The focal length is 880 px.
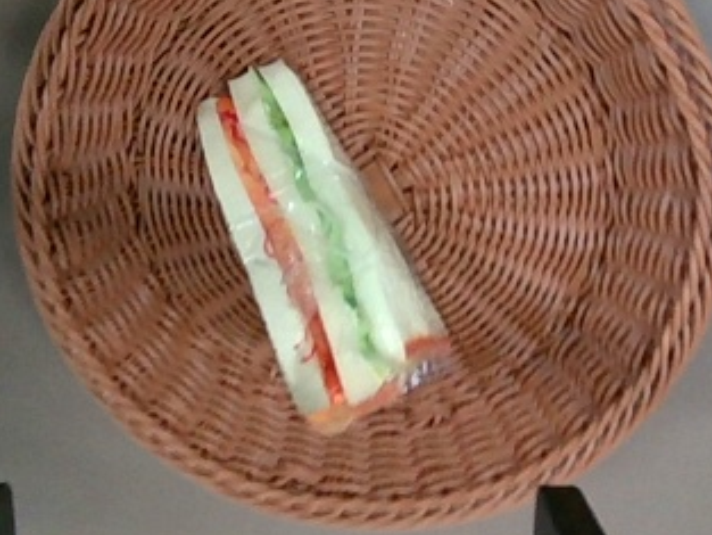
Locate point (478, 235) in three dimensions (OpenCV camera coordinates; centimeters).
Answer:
(5.4, -1.5, 39.3)

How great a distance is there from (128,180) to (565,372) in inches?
8.53

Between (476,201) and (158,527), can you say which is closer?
(476,201)

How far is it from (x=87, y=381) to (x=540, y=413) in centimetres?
20.2

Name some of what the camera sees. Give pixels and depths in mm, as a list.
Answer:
- reddish-brown wicker basket (615, 69): 351 mm
- sandwich (312, 242): 325 mm

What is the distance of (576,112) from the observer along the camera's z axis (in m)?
0.371

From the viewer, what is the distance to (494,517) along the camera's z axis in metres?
0.465

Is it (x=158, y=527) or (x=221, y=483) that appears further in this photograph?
(x=158, y=527)

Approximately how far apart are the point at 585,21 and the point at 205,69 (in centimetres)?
16.1

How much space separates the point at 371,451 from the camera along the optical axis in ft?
1.378

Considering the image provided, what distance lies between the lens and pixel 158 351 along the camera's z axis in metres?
0.412

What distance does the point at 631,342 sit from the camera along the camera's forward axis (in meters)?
0.377

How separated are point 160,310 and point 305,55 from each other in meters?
0.139

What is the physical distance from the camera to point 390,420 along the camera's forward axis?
431mm

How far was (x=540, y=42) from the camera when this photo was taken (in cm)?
36.2

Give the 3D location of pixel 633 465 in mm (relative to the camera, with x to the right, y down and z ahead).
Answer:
(139, 98, 448)

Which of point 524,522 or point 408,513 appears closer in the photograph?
point 408,513

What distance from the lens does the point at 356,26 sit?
1.197 ft
